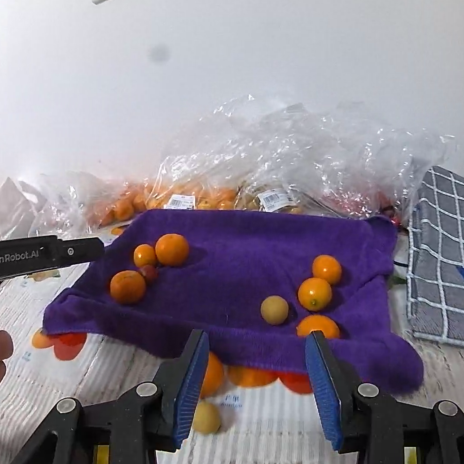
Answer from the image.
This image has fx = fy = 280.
* **depth at the pale yellow fruit at [275, 308] (inches):** 10
* **the pale yellow fruit at [275, 308] span across (inches):** 1
